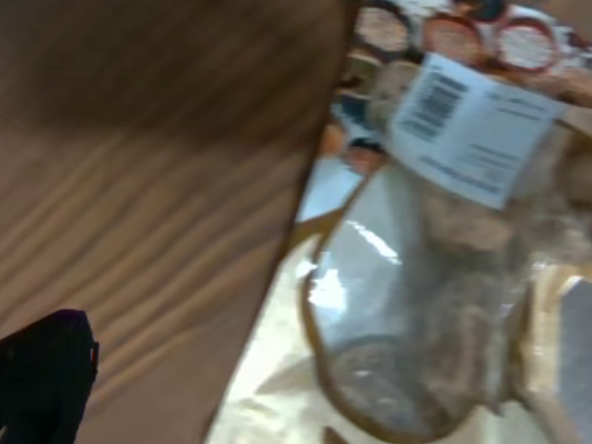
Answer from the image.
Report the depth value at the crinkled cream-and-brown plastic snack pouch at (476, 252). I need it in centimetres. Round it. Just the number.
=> 17
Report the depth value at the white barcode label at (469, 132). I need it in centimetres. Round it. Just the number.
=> 18
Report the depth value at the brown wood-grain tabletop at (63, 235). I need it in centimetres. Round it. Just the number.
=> 22
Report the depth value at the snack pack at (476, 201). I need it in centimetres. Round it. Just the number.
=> 17
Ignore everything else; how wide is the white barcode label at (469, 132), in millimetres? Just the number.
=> 49
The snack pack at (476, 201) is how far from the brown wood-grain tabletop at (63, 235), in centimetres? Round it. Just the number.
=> 16
